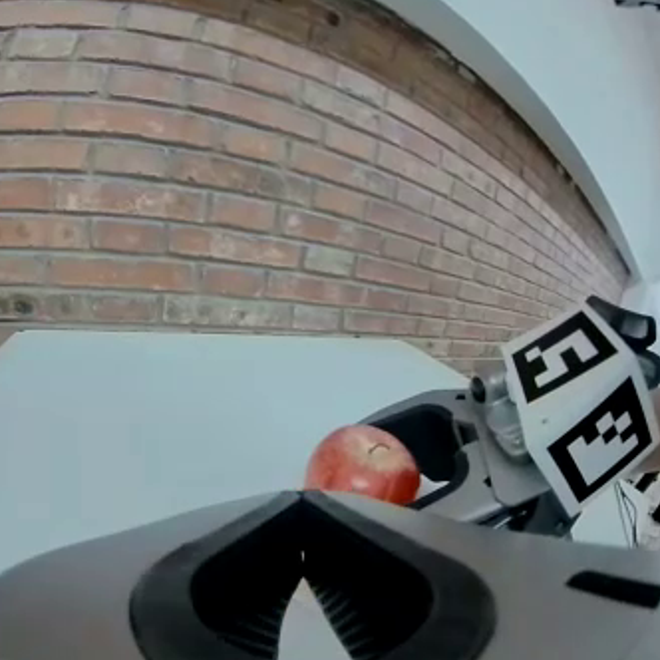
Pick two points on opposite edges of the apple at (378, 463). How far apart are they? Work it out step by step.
Real size ~ 6.9 cm
Endpoints: (312, 453), (418, 470)
Size in the image = sqrt((418 - 312)**2 + (470 - 453)**2) = 107 px
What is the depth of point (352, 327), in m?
0.67
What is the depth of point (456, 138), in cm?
57.9
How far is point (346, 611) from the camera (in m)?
0.08
